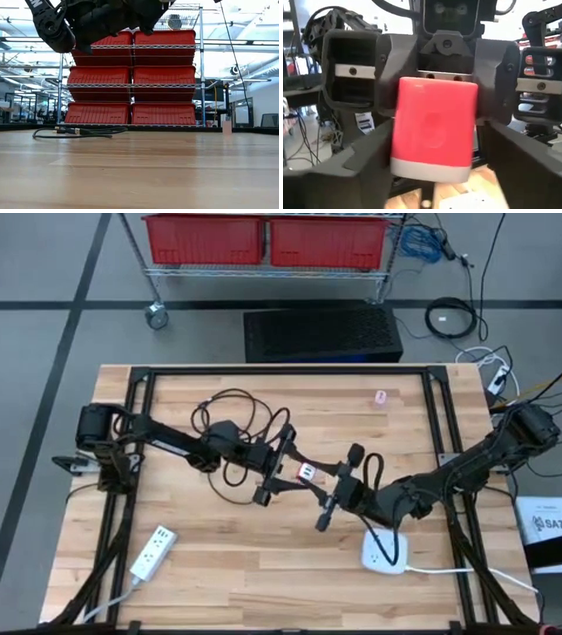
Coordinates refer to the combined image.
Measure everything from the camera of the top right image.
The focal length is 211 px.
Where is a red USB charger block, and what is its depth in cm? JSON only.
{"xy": [433, 128], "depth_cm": 8.6}
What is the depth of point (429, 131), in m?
0.086
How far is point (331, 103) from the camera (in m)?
0.180
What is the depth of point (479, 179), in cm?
51.7
